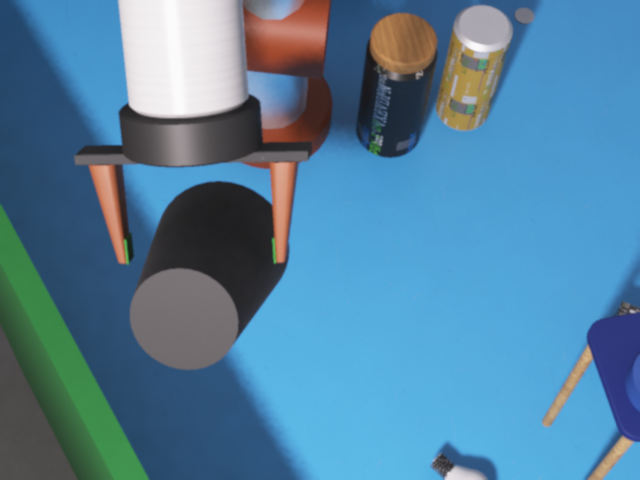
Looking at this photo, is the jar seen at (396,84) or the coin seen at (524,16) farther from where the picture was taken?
the coin

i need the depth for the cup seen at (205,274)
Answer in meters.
0.630 meters

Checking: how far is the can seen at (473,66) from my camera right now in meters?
1.081 meters

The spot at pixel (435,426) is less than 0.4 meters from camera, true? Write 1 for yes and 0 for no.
0

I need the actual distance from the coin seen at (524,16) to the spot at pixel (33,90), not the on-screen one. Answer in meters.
0.506 meters

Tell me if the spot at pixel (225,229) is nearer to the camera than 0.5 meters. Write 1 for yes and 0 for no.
0

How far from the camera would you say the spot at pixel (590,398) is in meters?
1.048 meters

